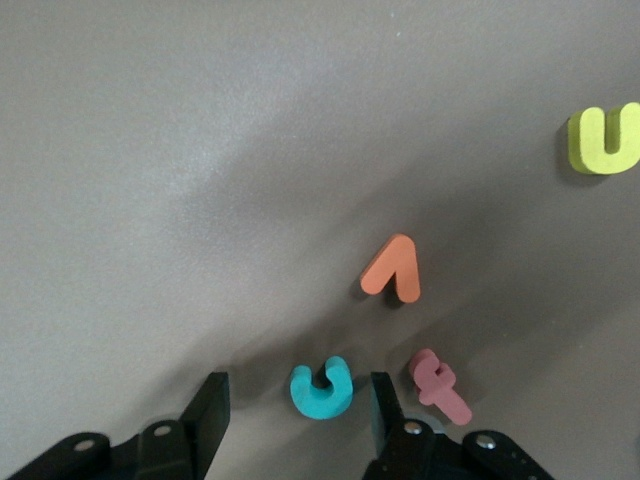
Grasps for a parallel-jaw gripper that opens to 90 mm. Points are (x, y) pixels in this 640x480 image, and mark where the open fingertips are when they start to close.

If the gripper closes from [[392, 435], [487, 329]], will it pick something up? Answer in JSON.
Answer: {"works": true}

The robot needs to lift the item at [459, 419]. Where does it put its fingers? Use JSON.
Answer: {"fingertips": [[404, 335], [470, 435]]}

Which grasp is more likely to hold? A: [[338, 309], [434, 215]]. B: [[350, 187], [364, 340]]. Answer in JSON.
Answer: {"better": "A", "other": "slips"}

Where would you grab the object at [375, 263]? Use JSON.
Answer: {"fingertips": [[326, 310], [453, 226]]}

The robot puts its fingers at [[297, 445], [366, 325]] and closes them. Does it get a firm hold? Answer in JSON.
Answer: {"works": true}

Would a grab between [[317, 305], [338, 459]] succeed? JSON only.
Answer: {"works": true}

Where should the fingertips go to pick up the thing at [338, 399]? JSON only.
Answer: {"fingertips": [[264, 386], [374, 384]]}

